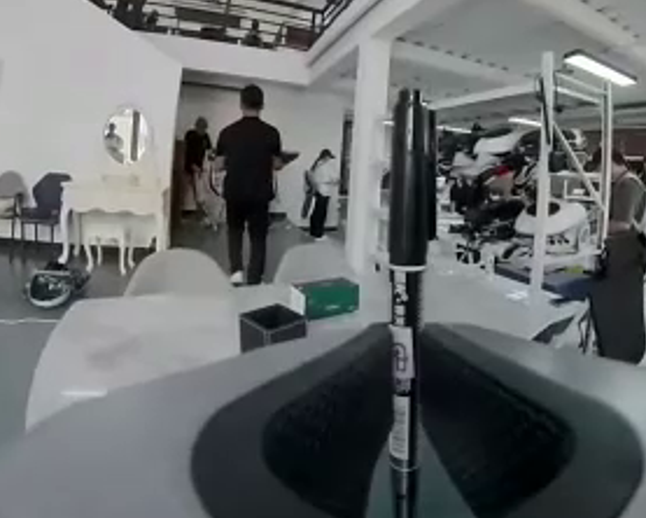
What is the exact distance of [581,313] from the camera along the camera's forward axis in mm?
1742

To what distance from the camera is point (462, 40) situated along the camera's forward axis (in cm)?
327.0

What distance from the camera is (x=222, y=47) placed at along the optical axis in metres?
4.877

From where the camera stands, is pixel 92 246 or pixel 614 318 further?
pixel 92 246

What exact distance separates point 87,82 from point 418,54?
3.776m

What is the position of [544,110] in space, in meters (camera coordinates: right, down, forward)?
(1.008, -0.644, 1.293)

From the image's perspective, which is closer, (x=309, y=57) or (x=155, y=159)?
(x=155, y=159)

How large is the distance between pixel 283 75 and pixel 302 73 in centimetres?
32.0

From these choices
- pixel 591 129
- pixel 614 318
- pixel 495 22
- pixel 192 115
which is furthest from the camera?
pixel 192 115

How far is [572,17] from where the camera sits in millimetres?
1874

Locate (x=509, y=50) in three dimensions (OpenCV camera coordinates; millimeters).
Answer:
(2177, -2427, 3255)

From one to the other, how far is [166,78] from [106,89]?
26.11 inches

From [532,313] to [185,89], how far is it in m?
6.362

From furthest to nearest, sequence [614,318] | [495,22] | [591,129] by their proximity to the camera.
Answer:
1. [591,129]
2. [495,22]
3. [614,318]

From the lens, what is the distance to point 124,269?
11.201ft

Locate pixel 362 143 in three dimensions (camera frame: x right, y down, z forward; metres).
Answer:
(0.357, -1.093, 3.226)

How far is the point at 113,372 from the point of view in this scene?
67.3cm

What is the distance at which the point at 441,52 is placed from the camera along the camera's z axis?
365.3cm

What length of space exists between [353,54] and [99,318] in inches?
149.65

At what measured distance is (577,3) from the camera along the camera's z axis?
183.5 cm

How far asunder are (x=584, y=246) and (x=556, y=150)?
60.3 centimetres

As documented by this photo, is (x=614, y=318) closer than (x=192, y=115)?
Yes

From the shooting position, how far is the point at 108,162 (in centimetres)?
354.9
